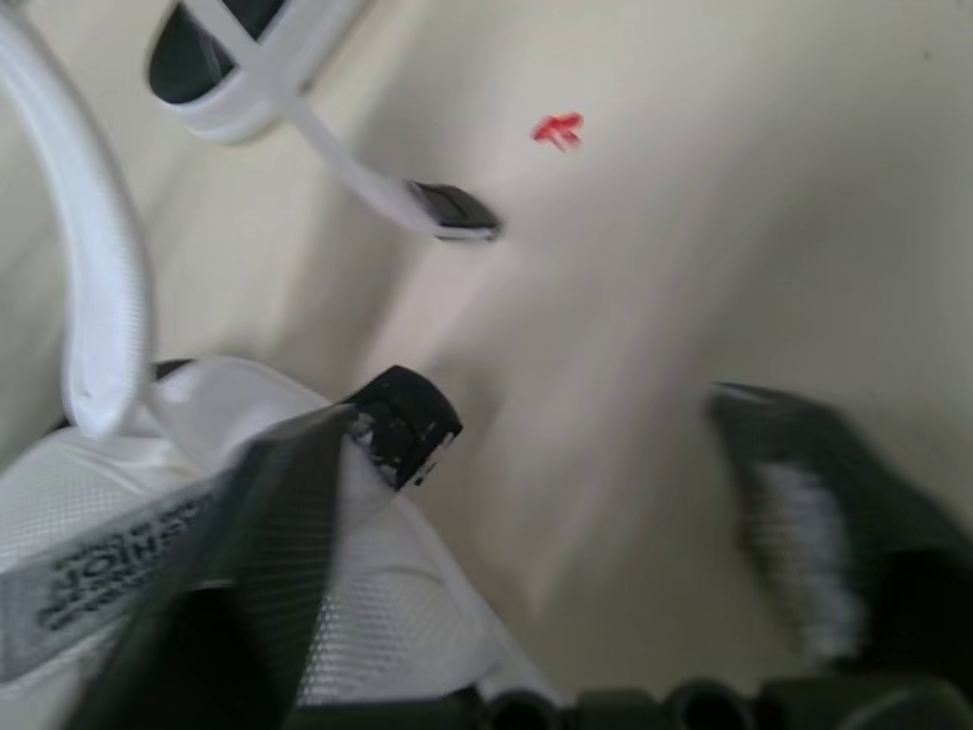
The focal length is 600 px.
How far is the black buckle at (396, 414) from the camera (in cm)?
11.4
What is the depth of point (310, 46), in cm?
19.9
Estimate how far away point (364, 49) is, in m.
0.195
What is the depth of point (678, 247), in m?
0.113
